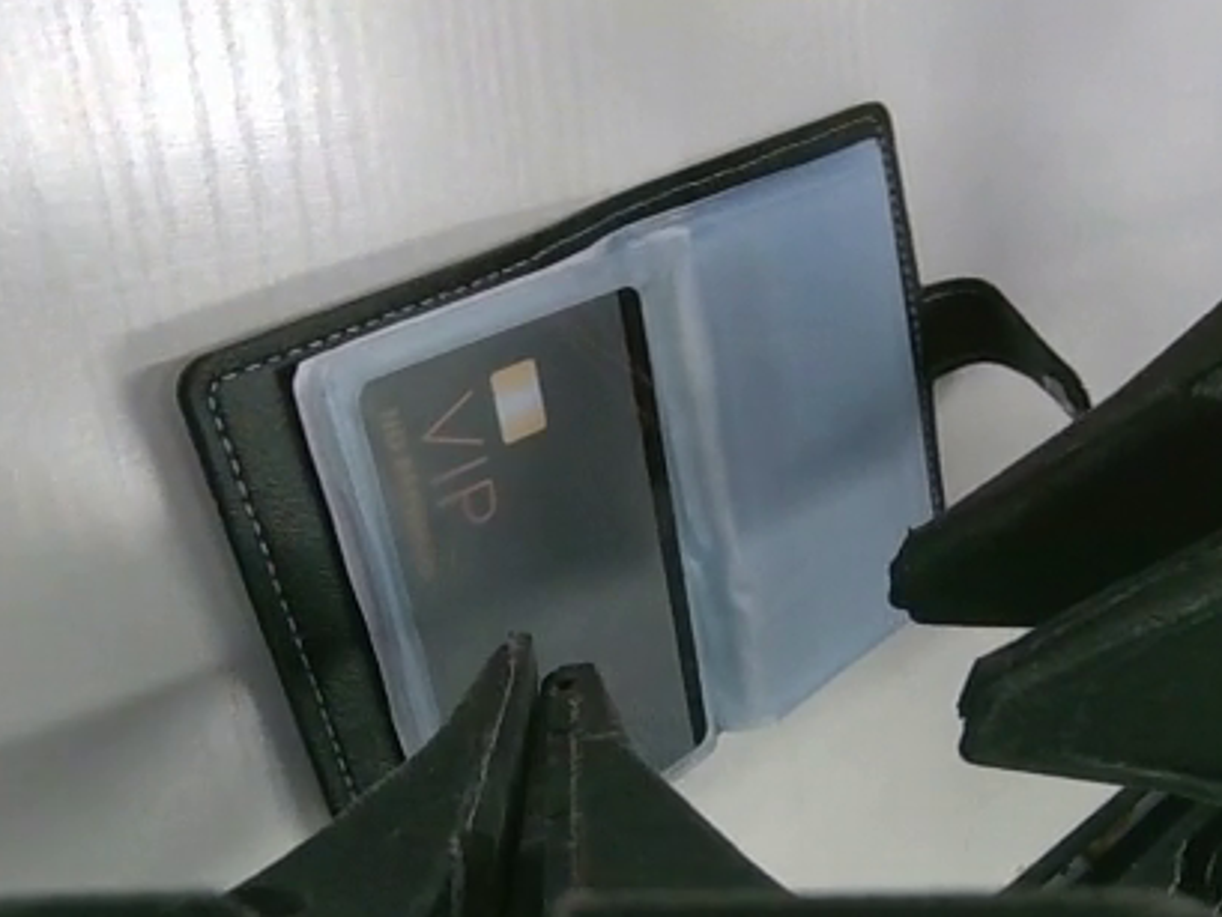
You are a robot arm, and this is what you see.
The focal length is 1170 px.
The estimated distance from the card holder at 769,452 to the dark credit card at 512,440 is 56 mm.
The estimated width of the card holder is 94 mm.
